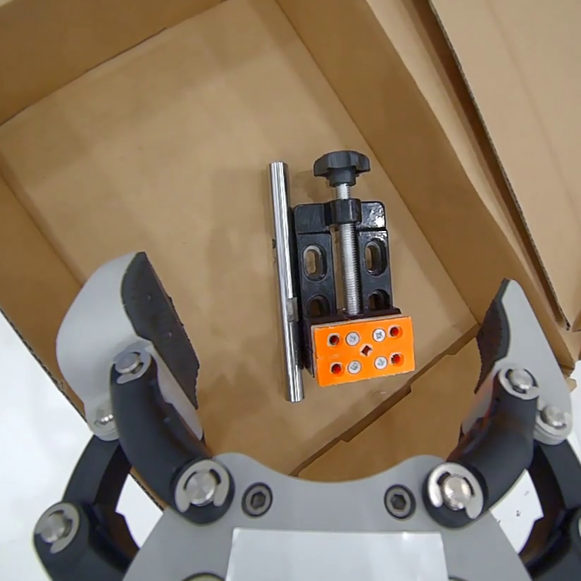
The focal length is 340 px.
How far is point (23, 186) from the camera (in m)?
0.188
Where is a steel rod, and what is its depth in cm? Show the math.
Pixel: (283, 281)
Edges: (276, 162), (295, 402)
Size in pixels = √((295 - 276)² + (402 - 162)²) = 241 px
Actual size ≈ 15.0 cm
Depth = focal length × actual size / size in pixels = 340 × 15.0 / 241 = 21.2 cm
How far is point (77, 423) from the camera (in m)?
0.200
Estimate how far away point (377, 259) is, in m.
0.209
